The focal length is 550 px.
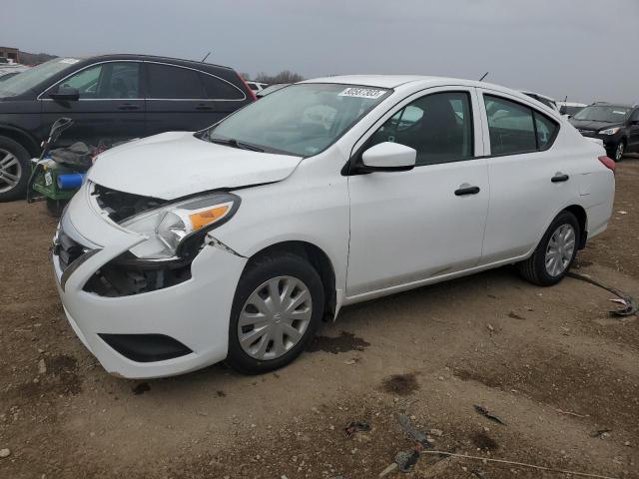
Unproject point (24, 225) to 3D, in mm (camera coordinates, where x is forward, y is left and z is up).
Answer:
(5660, 3028, 149)

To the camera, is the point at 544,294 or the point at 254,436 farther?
the point at 544,294

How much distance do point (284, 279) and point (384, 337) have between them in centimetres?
104

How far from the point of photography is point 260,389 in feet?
9.86

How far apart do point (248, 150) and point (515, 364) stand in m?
2.16

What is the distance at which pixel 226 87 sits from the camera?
24.5 feet

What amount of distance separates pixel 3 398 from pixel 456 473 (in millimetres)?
2259

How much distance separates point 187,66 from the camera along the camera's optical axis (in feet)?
23.6

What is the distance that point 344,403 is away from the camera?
2.95 m

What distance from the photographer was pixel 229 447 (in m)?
2.55

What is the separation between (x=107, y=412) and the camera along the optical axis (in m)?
2.76

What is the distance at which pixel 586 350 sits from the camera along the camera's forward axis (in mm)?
3789

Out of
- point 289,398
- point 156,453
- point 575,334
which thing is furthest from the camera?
point 575,334

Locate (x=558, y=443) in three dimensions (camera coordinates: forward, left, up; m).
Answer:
(2.76, -1.20, -1.02)

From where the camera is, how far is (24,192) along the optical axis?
6.66m

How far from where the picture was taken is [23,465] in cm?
238

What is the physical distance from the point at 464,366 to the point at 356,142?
1.54m

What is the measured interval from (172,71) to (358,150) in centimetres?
468

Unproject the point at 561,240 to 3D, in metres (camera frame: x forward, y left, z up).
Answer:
(4.79, -2.10, -0.01)

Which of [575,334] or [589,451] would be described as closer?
[589,451]

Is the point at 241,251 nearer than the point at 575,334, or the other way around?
the point at 241,251

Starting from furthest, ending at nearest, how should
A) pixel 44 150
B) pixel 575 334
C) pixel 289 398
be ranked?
1. pixel 44 150
2. pixel 575 334
3. pixel 289 398

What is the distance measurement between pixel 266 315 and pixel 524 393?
156 cm
